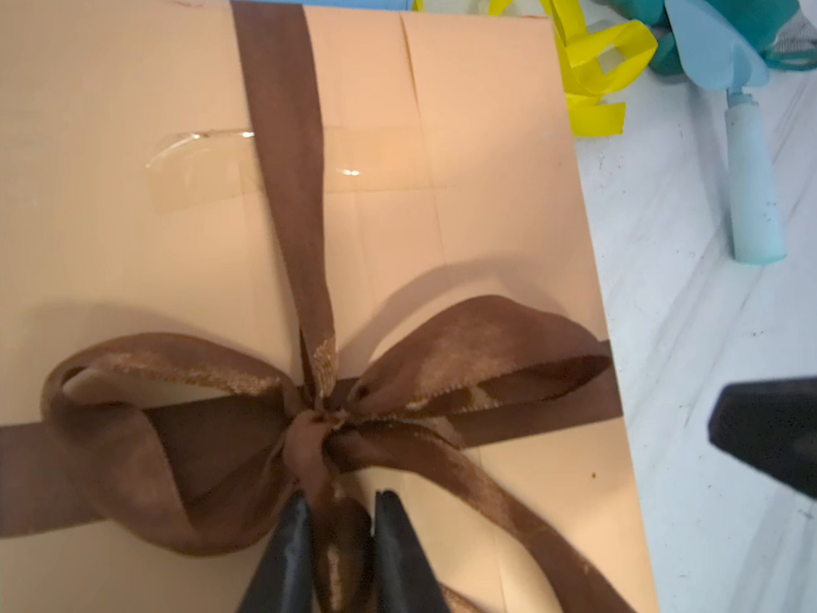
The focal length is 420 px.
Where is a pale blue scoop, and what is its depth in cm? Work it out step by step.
Position in the image: (749, 170)
Opposite edges: (706, 2), (778, 260)
Apparent size = √((778 − 706)² + (260 − 2)²) = 268 px
Physical size ≈ 18.5 cm
Depth = focal length × physical size ÷ apparent size = 420 × 18.5 ÷ 268 = 29.0 cm
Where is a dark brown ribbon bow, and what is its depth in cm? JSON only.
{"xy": [319, 427], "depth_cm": 9.3}
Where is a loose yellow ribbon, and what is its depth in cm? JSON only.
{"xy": [594, 49], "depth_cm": 28.5}
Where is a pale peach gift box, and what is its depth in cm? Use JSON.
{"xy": [126, 170], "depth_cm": 10.0}
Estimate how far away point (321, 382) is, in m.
0.099
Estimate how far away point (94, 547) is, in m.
0.087
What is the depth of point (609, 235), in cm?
28.3
